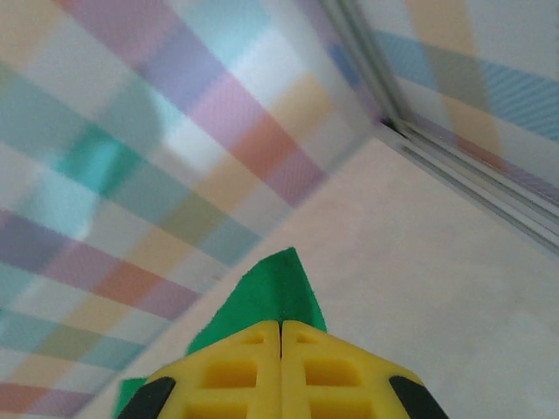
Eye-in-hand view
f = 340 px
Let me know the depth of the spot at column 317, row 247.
Maybe 55.7 cm.

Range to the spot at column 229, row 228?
Estimated at 63.4 cm.

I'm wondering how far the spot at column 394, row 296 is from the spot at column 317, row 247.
15.1 cm

